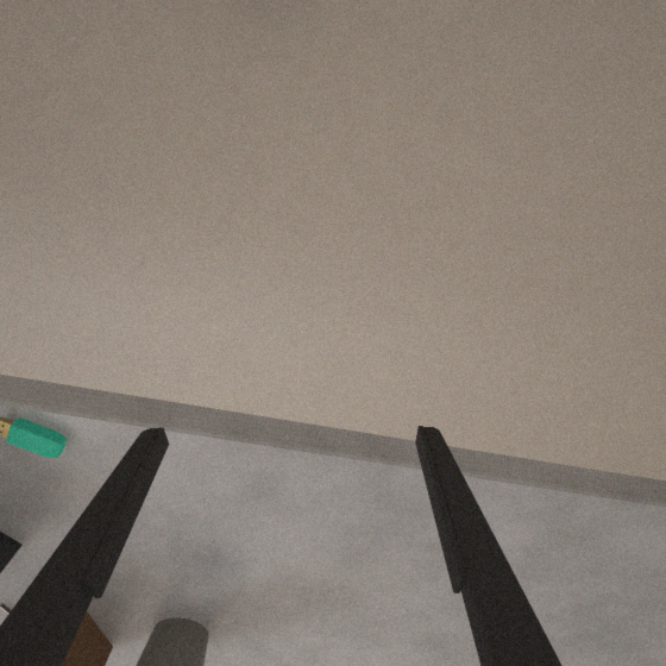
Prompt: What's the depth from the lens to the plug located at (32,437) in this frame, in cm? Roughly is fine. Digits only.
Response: 25

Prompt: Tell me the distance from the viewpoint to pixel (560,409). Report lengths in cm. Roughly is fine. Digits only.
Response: 133

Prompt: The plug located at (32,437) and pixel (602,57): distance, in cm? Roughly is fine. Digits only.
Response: 125

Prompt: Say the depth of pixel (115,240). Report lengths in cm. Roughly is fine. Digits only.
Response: 106

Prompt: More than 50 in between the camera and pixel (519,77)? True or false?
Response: false

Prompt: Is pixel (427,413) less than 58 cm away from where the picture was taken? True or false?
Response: false

